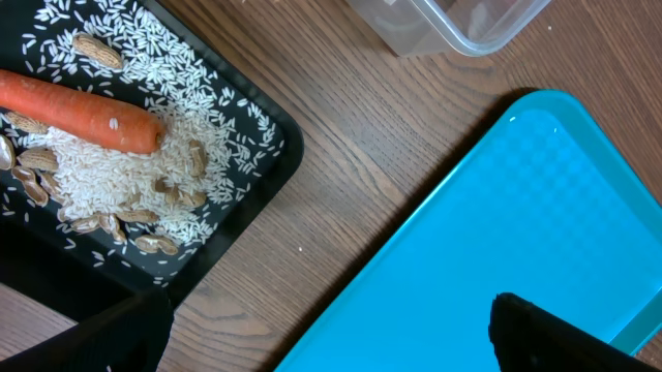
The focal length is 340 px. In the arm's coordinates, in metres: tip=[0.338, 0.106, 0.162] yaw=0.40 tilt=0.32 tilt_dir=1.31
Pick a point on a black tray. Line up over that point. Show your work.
Black tray: at (47, 272)
Spot straight below the gripper: (287, 185)
Gap right in the image ~ -0.161 m
Gap up in the image ~ -0.051 m
Image right, in the arm's axes = (cos(yaw), sin(yaw)) = (cos(0.40), sin(0.40)) = (0.921, 0.389)
Image up, in the arm's axes = (-sin(yaw), cos(yaw)) = (-0.389, 0.921)
Move = gap right * image right + gap up * image up = -0.161 * (0.921, 0.389) + (-0.051) * (-0.389, 0.921) = (-0.128, -0.110) m
Target = tip + move = (0.338, 0.106) + (-0.128, -0.110) = (0.210, -0.004) m
Length of the move = sqrt((-0.128)**2 + (-0.110)**2) = 0.169 m
Lined up before moving (within 0.02 m)? 0.169 >= 0.02, so no
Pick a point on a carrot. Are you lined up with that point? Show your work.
Carrot: at (77, 112)
Spot straight below the gripper: (287, 185)
Gap right in the image ~ -0.125 m
Gap up in the image ~ 0.054 m
Image right, in the arm's axes = (cos(yaw), sin(yaw)) = (cos(0.40), sin(0.40)) = (0.921, 0.389)
Image up, in the arm's axes = (-sin(yaw), cos(yaw)) = (-0.389, 0.921)
Move = gap right * image right + gap up * image up = -0.125 * (0.921, 0.389) + 0.054 * (-0.389, 0.921) = (-0.136, 0.001) m
Target = tip + move = (0.338, 0.106) + (-0.136, 0.001) = (0.202, 0.107) m
Length of the move = sqrt((-0.136)**2 + 0.001**2) = 0.136 m
Lined up (within 0.02 m)? 0.136 >= 0.02, so no
